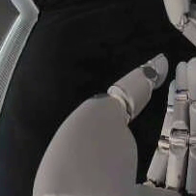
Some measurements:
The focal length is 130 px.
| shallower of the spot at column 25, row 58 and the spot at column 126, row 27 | the spot at column 126, row 27 |
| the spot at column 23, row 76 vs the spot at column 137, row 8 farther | the spot at column 23, row 76 |
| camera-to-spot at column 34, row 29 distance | 63.3 inches |
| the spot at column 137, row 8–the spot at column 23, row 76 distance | 45.3 inches |
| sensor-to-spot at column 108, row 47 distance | 32.9 inches |
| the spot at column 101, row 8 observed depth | 41.1 inches |
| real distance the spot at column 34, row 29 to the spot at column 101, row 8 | 40.9 inches |
